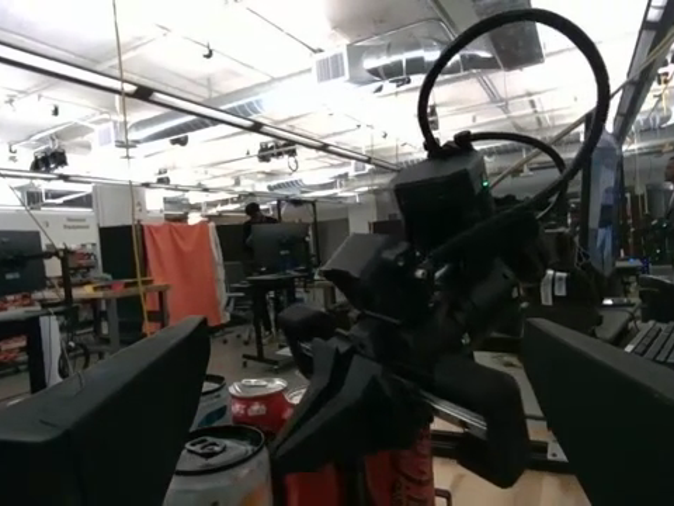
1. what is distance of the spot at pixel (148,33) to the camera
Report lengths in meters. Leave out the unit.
3.43
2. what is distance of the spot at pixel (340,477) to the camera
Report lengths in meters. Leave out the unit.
0.37
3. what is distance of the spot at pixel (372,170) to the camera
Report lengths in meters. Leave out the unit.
5.39
